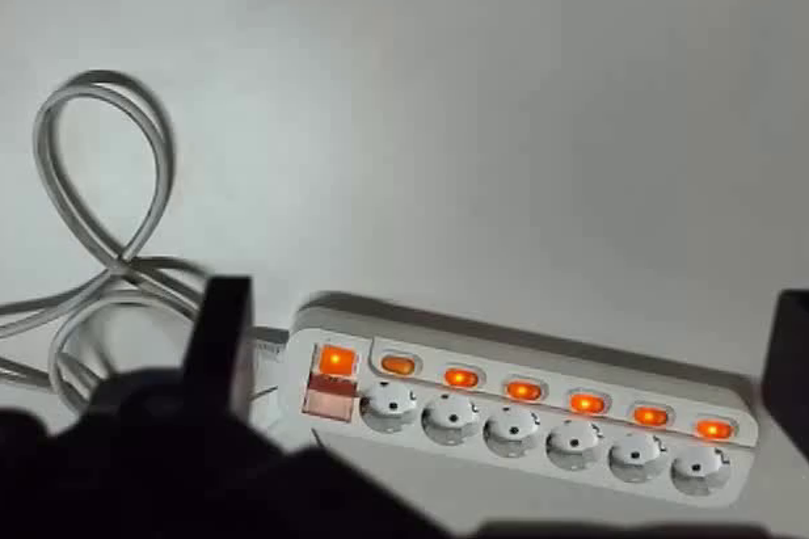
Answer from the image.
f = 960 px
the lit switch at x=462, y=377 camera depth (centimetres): 63.1
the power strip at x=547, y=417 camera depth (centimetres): 63.6
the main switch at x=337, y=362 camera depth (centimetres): 63.4
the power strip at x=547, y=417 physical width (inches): 3.6
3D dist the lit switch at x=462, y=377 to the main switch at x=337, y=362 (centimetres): 8.2
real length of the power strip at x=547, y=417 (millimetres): 319
